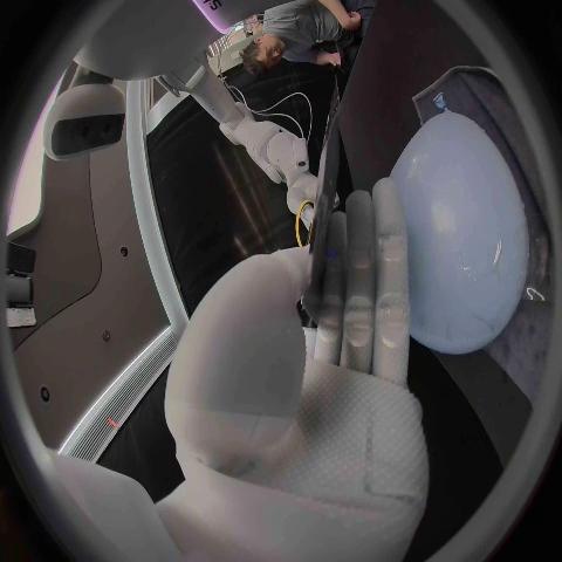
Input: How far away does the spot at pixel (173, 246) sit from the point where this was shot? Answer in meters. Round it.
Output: Roughly 1.4 metres.
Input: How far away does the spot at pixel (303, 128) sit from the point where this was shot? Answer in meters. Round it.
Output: Roughly 1.0 metres.
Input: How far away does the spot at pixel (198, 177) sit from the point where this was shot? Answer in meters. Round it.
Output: Roughly 1.2 metres.
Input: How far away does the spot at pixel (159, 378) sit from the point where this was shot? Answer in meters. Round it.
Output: Roughly 1.0 metres.
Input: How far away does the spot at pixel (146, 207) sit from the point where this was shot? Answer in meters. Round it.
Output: Roughly 1.2 metres.
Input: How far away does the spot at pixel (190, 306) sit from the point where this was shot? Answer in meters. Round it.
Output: Roughly 1.5 metres.
